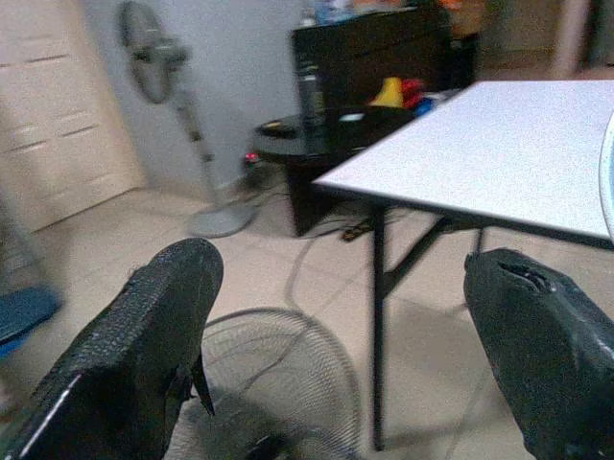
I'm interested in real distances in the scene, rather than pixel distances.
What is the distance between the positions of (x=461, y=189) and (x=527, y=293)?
45.3cm

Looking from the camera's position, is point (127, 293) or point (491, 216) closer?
point (127, 293)

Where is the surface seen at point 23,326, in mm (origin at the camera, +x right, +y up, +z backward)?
(-689, -231, -935)

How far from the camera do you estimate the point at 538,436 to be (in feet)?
0.23

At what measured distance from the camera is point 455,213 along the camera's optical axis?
1.478 feet

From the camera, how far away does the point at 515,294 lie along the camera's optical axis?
3.04 inches

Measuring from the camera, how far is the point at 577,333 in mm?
64

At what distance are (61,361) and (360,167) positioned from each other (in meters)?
0.57

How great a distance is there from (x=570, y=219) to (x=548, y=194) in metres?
0.06

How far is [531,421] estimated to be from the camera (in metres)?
0.07

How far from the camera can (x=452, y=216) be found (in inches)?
17.74

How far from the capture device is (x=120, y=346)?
0.06 metres

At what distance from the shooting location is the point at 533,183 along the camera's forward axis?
0.48m

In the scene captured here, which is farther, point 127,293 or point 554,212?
point 554,212

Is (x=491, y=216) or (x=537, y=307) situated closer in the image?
(x=537, y=307)

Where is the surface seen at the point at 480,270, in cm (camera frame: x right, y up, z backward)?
(4.0, -1.0, -9.3)

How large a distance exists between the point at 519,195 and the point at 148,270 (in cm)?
47.7

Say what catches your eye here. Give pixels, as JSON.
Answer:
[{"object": "floor fan", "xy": [272, 402]}]
